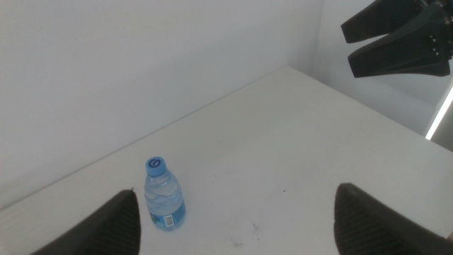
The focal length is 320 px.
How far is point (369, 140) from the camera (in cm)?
75.4
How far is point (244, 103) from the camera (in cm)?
88.5
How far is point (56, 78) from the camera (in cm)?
58.8
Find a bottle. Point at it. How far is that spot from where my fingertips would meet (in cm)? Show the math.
Where the fingertips would meet: pixel (237, 211), depth ≈ 11.9 cm
Bottle: pixel (165, 202), depth ≈ 54.0 cm
Ahead = object depth − fingertip depth = 54.0 − 11.9 = 42.1 cm
Right of the fingertips ≈ -10.7 cm
Down from the fingertips ≈ 9.5 cm
Distance = √(ahead² + right² + down²) = √(42.1² + (-10.7)² + 9.5²) = 44.5 cm
